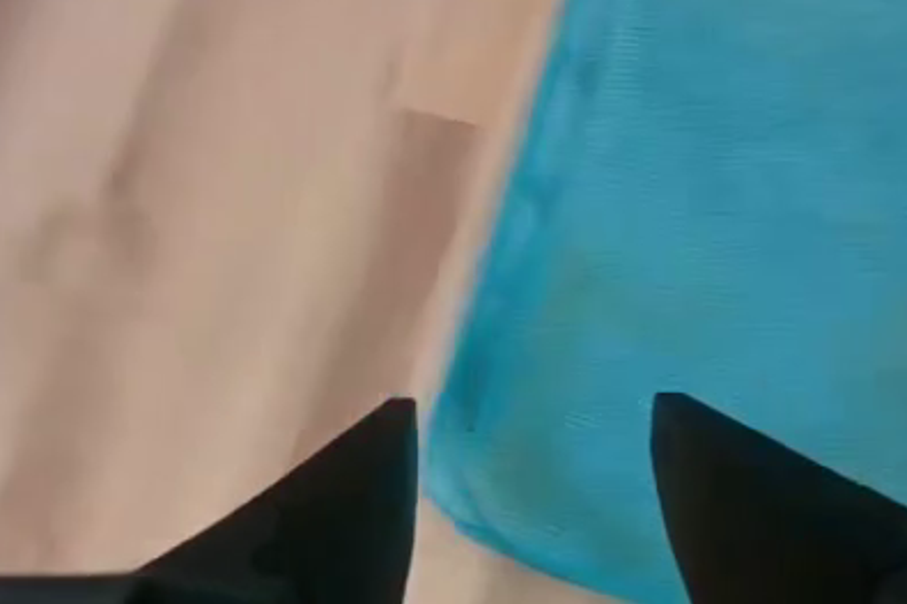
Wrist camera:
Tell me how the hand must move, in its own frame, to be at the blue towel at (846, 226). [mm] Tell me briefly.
The blue towel at (846, 226) is 95 mm right, 5 mm up and 102 mm forward.
